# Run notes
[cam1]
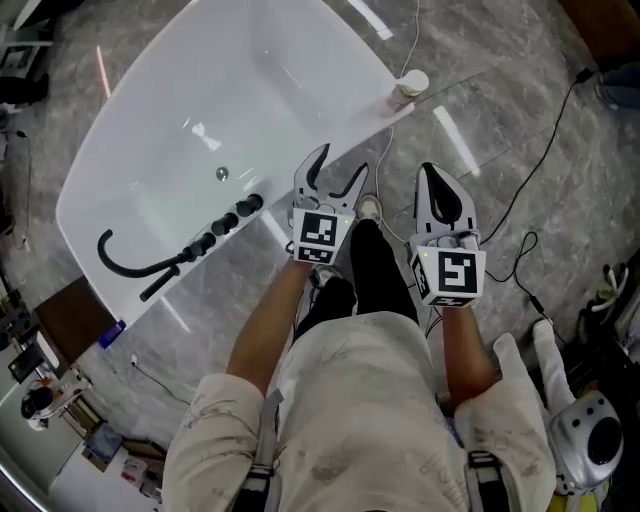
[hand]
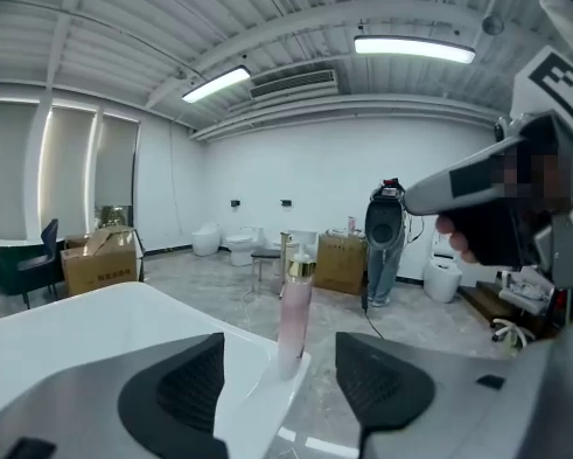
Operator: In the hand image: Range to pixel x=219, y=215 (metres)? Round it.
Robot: 4.0 meters
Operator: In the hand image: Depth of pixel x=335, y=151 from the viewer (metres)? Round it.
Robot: 2.8 meters
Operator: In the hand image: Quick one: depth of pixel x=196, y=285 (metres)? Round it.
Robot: 2.0 meters
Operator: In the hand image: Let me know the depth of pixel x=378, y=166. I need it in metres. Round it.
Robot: 2.5 meters
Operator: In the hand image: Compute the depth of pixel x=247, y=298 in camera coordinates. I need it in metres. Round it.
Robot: 1.7 meters
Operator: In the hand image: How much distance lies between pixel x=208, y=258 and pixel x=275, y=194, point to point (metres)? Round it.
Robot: 1.8 meters
